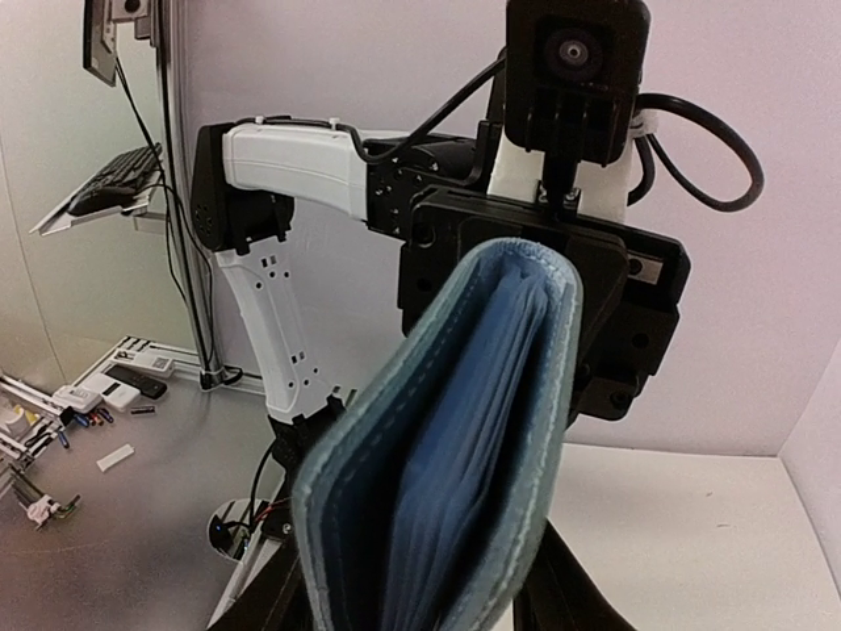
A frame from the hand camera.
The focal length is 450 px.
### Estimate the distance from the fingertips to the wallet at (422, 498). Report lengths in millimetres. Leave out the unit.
64

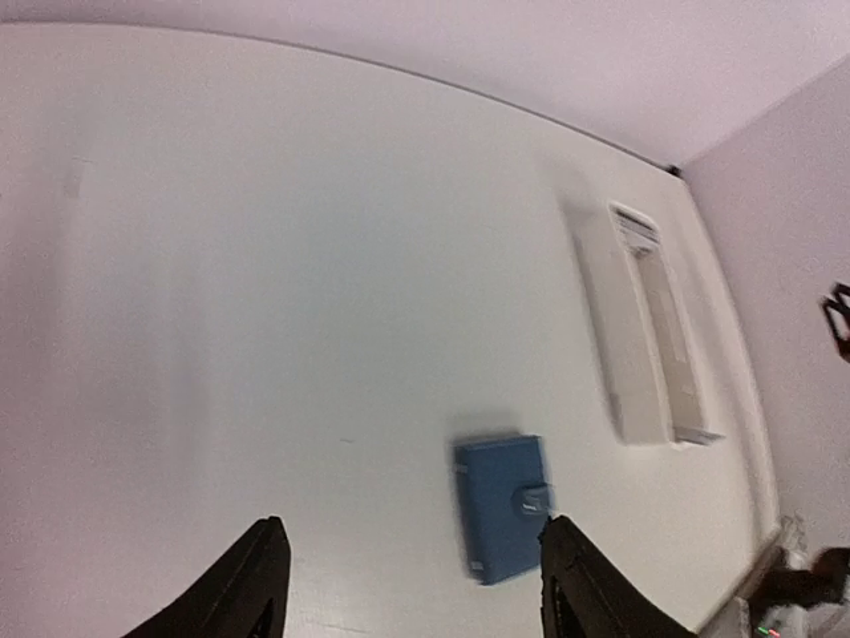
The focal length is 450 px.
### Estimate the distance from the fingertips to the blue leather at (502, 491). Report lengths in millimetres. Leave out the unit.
242

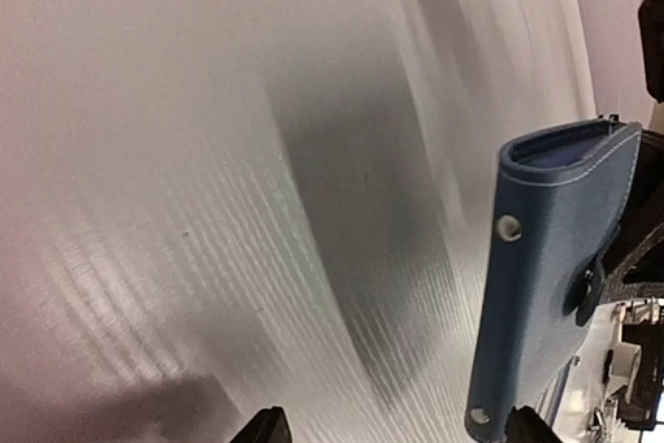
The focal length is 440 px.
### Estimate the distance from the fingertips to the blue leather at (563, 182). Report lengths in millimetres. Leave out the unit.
70

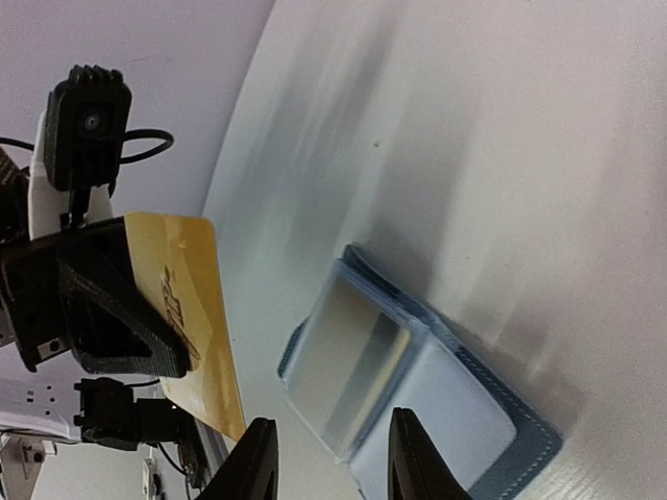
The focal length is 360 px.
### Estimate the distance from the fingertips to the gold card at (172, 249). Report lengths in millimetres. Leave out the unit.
72

